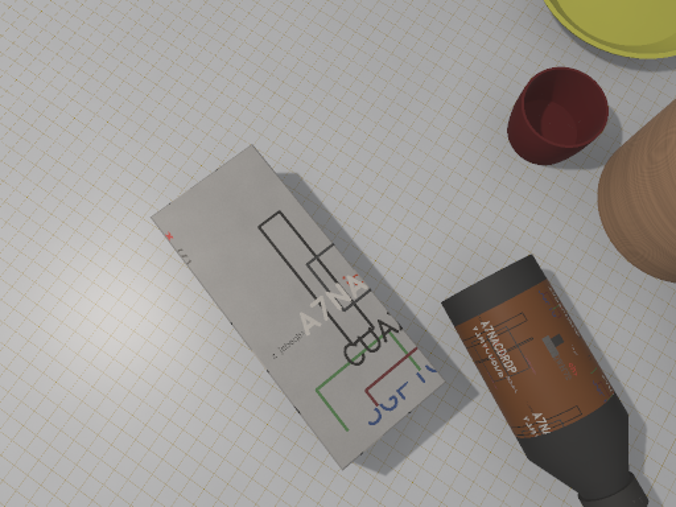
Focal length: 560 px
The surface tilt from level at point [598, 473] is 34 degrees.
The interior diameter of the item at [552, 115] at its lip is 1.9 in.
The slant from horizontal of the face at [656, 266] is 87 degrees.
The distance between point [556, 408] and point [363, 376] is 3.7 in.
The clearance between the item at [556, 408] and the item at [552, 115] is 2.6 in.
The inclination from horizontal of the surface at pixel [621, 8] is 0 degrees.
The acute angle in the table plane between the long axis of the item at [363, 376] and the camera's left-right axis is 51 degrees.
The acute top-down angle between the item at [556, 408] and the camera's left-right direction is 63 degrees.
